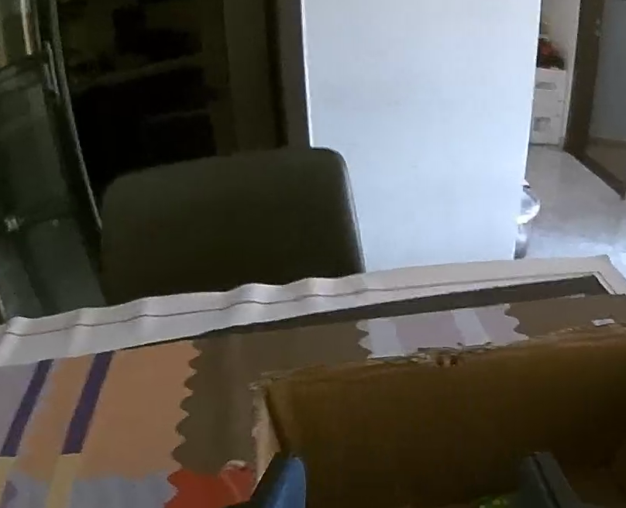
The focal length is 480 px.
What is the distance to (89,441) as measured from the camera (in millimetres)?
375

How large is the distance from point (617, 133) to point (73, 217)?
3.182 metres

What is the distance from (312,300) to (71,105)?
1.282m

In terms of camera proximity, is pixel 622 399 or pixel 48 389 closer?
pixel 622 399

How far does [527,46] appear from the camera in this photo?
107.3 cm

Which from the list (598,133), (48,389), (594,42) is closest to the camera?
(48,389)

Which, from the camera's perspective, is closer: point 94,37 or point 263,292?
point 263,292

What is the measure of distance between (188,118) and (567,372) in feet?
4.791

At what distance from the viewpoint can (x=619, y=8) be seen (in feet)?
7.926

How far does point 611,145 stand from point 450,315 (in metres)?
3.178

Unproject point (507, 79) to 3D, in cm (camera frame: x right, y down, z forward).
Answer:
(48.1, -47.9, 112.3)

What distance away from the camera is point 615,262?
1.789m

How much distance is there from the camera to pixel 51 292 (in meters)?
1.630

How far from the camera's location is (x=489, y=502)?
25.8 cm

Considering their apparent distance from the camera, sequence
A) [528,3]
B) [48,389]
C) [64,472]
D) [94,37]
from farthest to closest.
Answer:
[94,37] → [528,3] → [48,389] → [64,472]

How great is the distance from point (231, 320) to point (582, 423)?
36.3 centimetres

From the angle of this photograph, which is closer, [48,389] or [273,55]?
[48,389]

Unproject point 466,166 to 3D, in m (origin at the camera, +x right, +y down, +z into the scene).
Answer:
(0.412, -0.252, 1.255)

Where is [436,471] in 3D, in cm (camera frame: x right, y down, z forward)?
(6.9, 12.5, 24.7)

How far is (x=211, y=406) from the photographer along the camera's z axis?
396 millimetres

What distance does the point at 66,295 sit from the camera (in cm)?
164.0

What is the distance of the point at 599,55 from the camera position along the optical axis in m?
2.693

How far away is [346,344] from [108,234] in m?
0.407
